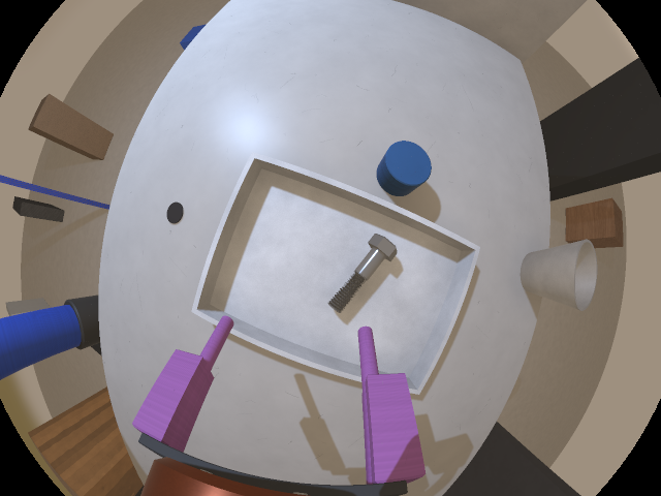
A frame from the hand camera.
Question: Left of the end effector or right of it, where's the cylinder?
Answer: right

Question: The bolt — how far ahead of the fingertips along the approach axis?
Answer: 7.1 cm

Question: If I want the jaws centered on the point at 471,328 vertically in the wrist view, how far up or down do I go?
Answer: down by 7.6 cm

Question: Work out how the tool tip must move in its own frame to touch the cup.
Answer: right by 27.2 cm; up by 1.4 cm; forward by 3.4 cm

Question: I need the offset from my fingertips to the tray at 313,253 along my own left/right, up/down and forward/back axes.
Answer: right by 0.5 cm; up by 0.9 cm; forward by 9.3 cm

